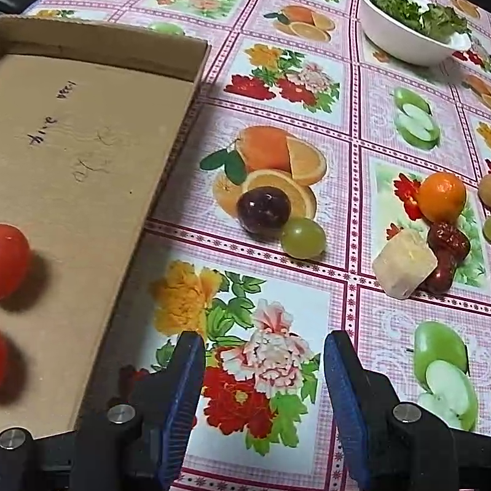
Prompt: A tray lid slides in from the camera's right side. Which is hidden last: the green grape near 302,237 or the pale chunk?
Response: The green grape.

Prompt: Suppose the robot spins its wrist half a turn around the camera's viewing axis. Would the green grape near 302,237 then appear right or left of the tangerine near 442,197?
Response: Right.

